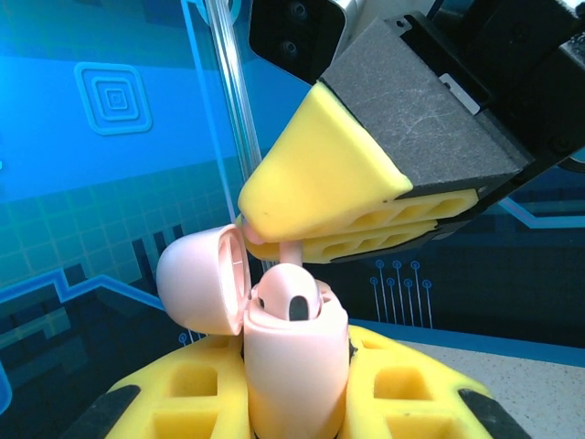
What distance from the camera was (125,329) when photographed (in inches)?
23.32

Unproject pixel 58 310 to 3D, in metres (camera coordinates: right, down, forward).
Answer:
(-0.341, 0.134, 0.515)

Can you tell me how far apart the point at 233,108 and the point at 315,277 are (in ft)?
1.42

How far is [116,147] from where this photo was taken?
59.8 cm

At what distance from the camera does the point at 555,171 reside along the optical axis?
532 millimetres

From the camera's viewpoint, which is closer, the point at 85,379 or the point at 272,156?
the point at 272,156

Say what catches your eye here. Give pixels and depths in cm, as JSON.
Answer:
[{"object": "pink earbud", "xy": [291, 294], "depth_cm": 6.2}]

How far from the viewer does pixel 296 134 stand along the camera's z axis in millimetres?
85

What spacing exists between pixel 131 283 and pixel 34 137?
266mm

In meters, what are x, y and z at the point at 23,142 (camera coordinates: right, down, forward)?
(-0.376, -0.107, 0.492)

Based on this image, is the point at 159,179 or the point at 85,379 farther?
the point at 159,179

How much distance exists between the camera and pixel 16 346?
472 millimetres

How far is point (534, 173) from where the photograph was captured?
10.4cm

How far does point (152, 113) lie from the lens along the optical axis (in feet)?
2.15

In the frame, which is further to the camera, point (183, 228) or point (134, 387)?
point (183, 228)

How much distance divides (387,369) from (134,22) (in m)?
0.75

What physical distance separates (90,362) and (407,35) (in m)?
0.62

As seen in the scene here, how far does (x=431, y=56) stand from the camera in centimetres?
11.3
